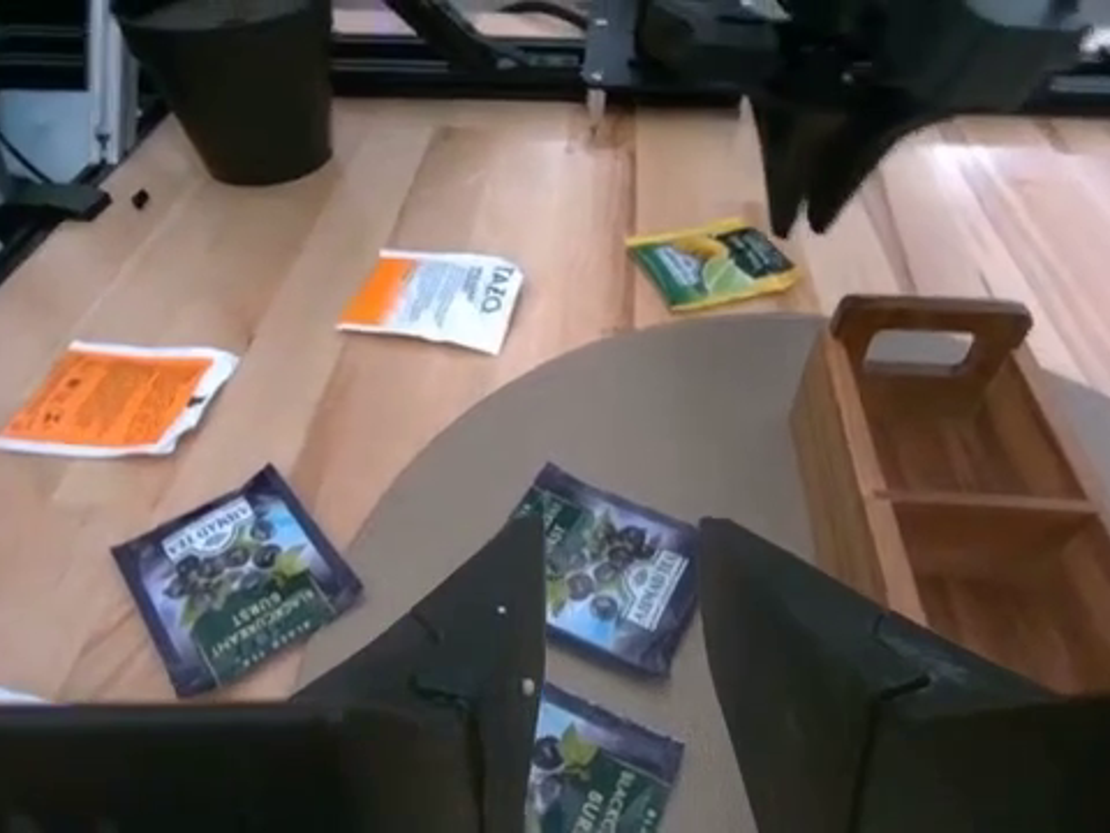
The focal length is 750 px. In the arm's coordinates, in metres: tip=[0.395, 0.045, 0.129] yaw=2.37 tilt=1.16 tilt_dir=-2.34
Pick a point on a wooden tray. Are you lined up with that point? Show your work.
Wooden tray: at (963, 528)
Where the gripper would land if lowered straight down: below the image
Offset right in the image ≈ 0.116 m
Offset up in the image ≈ 0.081 m
Image right, in the arm's axes = (cos(yaw), sin(yaw)) = (cos(2.37), sin(2.37)) = (-0.717, 0.697)
Image up, in the arm's axes = (-sin(yaw), cos(yaw)) = (-0.697, -0.717)
Move = offset right · image right + offset up · image up = 0.116 · (-0.717, 0.697) + 0.081 · (-0.697, -0.717) = (-0.140, 0.023) m
Goal = tip + move = (0.395, 0.045) + (-0.140, 0.023) = (0.255, 0.068) m
Distance to move = √((-0.140)² + 0.023²) = 0.142 m
Lined up (within 0.02 m)? 0.142 ≥ 0.02, so no
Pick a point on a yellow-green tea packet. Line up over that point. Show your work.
Yellow-green tea packet: at (715, 264)
Where the gripper would land if lowered straight down: below the image
Offset right in the image ≈ 0.068 m
Offset up in the image ≈ 0.273 m
Image right, in the arm's axes = (cos(yaw), sin(yaw)) = (cos(2.37), sin(2.37)) = (-0.717, 0.697)
Image up, in the arm's axes = (-sin(yaw), cos(yaw)) = (-0.697, -0.717)
Move = offset right · image right + offset up · image up = 0.068 · (-0.717, 0.697) + 0.273 · (-0.697, -0.717) = (-0.239, -0.148) m
Goal = tip + move = (0.395, 0.045) + (-0.239, -0.148) = (0.156, -0.103) m
Distance to move = √((-0.239)² + (-0.148)²) = 0.281 m
Lined up before moving (within 0.02 m)? 0.281 ≥ 0.02, so no
